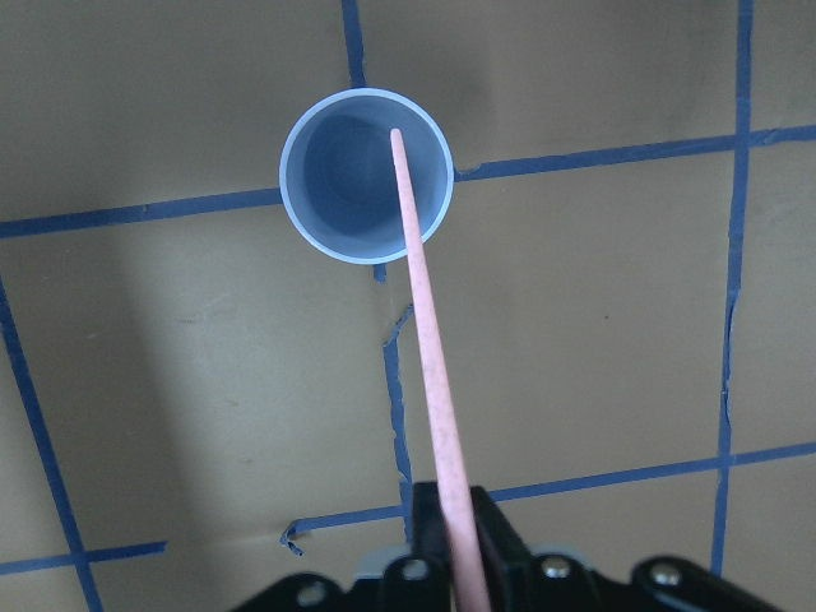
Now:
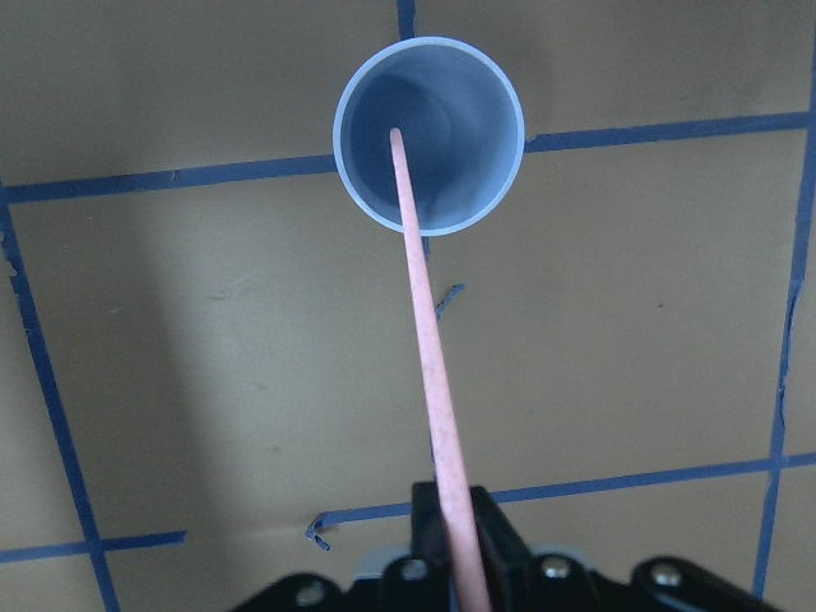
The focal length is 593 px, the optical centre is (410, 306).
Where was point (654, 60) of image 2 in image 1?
[587, 92]
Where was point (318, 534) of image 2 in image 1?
[291, 541]
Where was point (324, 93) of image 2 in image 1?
[282, 130]
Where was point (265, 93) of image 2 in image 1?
[227, 132]
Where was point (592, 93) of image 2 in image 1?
[531, 124]
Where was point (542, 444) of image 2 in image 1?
[501, 450]
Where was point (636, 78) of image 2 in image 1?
[571, 109]
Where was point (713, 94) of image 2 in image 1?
[644, 121]
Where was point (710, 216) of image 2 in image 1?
[648, 233]
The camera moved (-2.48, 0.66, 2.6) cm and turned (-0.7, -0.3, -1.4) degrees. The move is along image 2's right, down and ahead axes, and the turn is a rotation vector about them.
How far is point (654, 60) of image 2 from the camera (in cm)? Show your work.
Same point in image 1: (587, 92)
Lens distortion: small
With the camera's turn undone = (587, 92) rotated by (0.7, 0.3, 1.4) degrees = (596, 88)
Parallax in x = 596 - 654 = -58 px
Pixels from centre = 596 - 410 = 186 px
Depth = (focal length * move right - pixels from centre * move ahead) / parallax = (593 * (-2.48) - 186 * 2.6) / (-58) = (-1470.64 - 483.6) / (-58) = -1954.24 / (-58) = 33.7 cm
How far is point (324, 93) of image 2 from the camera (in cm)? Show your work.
Same point in image 1: (282, 130)
Lens distortion: small
With the camera's turn undone = (282, 130) rotated by (0.7, 0.3, 1.4) degrees = (289, 119)
Parallax in x = 289 - 324 = -35 px
Pixels from centre = 289 - 410 = -121 px
Depth = (focal length * move right - pixels from centre * move ahead) / parallax = (593 * (-2.48) - (-121) * 2.6) / (-35) = (-1470.64 - (-314.6)) / (-35) = -1156.04 / (-35) = 33.0 cm
